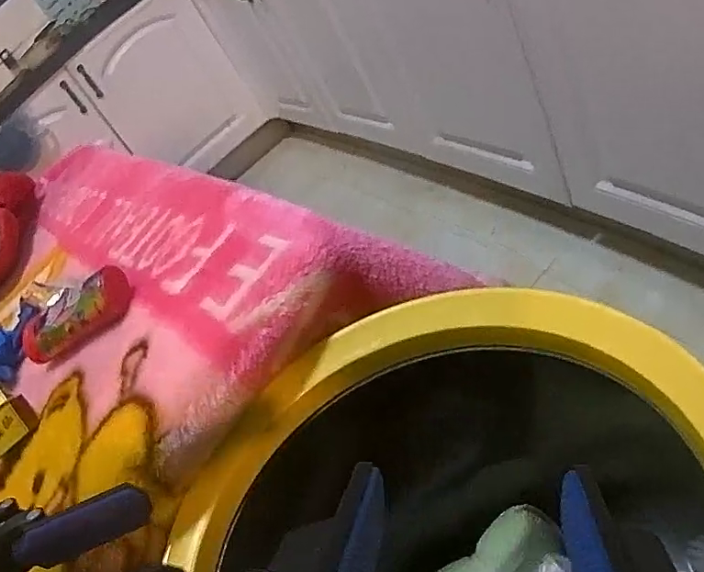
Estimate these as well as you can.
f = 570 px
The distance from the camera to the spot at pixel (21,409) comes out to three hundred four millimetres.
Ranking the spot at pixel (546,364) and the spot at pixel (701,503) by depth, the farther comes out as the spot at pixel (546,364).
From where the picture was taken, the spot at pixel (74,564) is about two hundred twenty-six millimetres away.
